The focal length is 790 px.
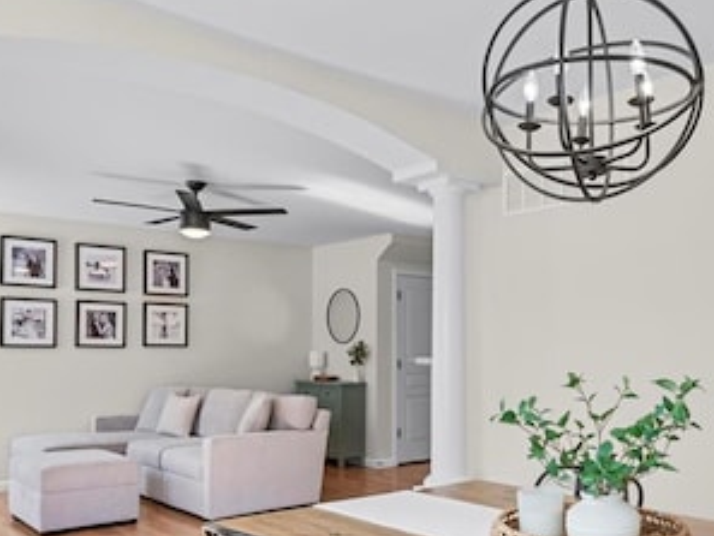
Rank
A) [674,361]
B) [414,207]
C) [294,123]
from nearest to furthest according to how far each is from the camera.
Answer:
[674,361] → [294,123] → [414,207]

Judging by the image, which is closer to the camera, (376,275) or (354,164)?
(354,164)

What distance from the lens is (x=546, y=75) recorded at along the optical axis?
11.8 feet

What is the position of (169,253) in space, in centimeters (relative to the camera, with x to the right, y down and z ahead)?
(-172, -10, 791)

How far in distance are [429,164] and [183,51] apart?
1.32 meters

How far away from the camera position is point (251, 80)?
336 centimetres

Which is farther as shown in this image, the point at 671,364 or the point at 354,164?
the point at 354,164

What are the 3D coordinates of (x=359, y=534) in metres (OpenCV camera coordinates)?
(0.01, 0.67, 1.94)

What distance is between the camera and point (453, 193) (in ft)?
13.7

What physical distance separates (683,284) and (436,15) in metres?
1.50

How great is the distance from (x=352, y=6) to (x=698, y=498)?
2.38 meters

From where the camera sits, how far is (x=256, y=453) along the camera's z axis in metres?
5.72

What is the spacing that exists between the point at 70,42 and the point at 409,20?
1.15 m

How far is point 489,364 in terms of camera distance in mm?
4107

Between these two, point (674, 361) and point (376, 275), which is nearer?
point (674, 361)

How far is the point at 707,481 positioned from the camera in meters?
3.05

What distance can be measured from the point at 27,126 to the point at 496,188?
2.53 meters

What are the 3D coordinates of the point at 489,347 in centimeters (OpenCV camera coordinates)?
(71, 43, 411)

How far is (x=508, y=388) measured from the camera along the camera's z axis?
399cm

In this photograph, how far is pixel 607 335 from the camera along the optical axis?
3.53 meters

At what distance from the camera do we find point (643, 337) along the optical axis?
3.38 metres

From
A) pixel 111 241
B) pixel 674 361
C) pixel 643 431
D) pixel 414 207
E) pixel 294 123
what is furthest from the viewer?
pixel 111 241

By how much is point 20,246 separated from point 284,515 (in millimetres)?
5715
